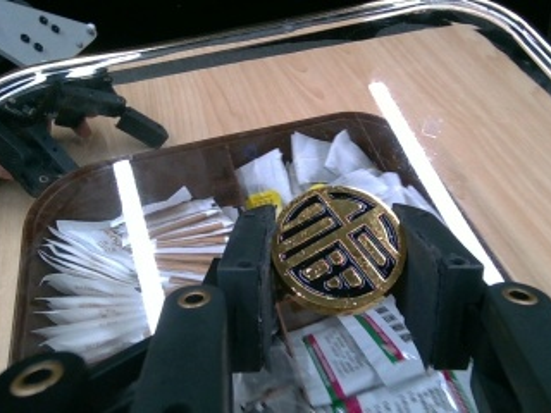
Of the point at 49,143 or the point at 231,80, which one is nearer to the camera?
the point at 49,143

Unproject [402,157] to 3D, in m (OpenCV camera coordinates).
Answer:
(0.095, -0.037, 0.273)

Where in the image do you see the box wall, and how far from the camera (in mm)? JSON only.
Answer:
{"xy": [66, 184], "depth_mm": 249}

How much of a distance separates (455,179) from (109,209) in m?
0.279

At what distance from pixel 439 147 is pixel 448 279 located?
312 millimetres

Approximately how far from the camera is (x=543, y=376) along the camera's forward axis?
0.046 m

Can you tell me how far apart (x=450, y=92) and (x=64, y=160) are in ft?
1.211

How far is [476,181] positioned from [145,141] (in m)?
0.295

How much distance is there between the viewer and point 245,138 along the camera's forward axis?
0.884 ft

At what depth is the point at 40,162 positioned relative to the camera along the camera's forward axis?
10.31 inches

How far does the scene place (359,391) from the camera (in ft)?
0.591

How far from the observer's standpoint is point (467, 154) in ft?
1.110

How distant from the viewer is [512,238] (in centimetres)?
28.4

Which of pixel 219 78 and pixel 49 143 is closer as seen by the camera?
pixel 49 143

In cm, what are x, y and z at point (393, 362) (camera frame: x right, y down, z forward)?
(5.9, 7.8, 18.3)

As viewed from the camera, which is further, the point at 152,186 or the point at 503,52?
the point at 503,52

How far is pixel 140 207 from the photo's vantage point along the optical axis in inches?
10.44

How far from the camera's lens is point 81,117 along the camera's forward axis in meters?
0.333
